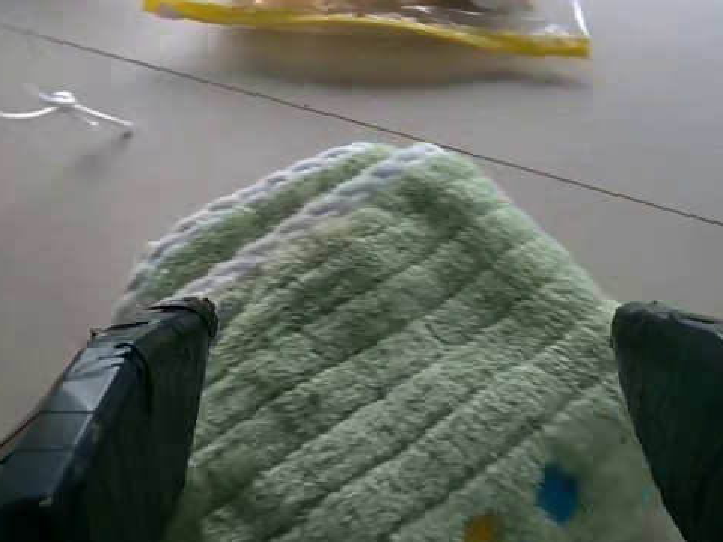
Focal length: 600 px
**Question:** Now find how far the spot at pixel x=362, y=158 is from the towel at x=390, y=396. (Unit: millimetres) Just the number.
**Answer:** 74

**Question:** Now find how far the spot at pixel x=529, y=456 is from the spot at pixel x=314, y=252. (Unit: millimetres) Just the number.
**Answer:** 71

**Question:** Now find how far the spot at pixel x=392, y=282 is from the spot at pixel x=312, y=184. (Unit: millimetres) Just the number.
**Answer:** 42

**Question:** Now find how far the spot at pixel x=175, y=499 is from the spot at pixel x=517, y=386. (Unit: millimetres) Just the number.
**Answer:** 79

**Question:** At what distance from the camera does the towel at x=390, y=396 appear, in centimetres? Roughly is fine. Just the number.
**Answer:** 13

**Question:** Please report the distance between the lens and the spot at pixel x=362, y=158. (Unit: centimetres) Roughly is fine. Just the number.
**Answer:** 17

